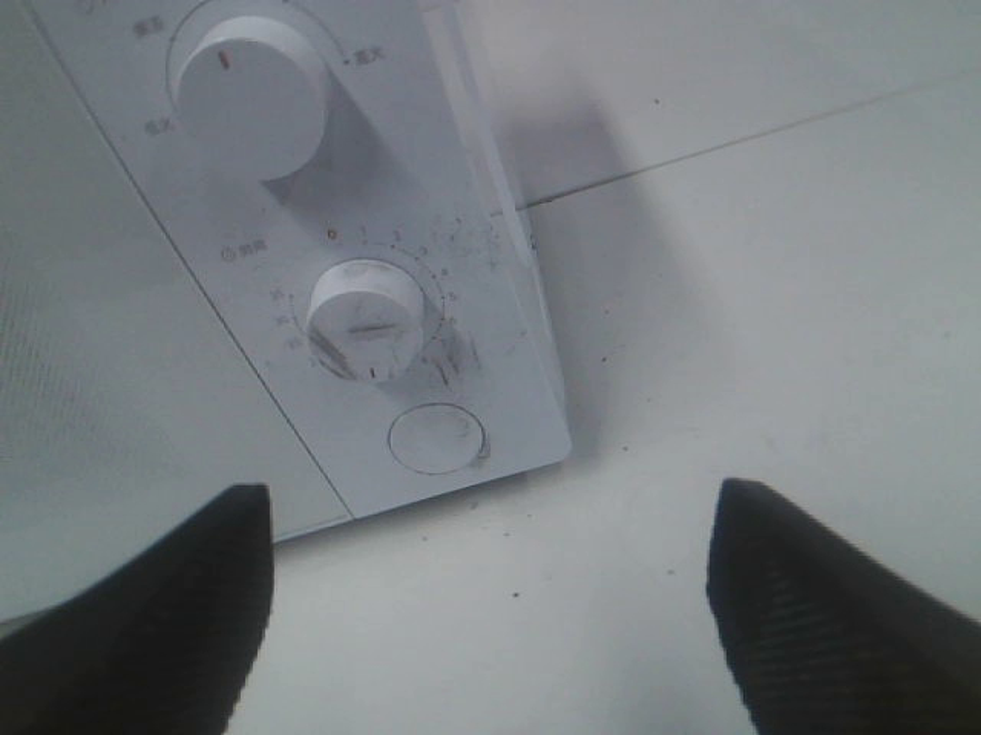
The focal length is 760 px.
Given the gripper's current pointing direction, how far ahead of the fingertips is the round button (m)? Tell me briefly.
That'd be 0.146 metres.
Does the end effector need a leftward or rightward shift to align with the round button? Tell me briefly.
That's left.
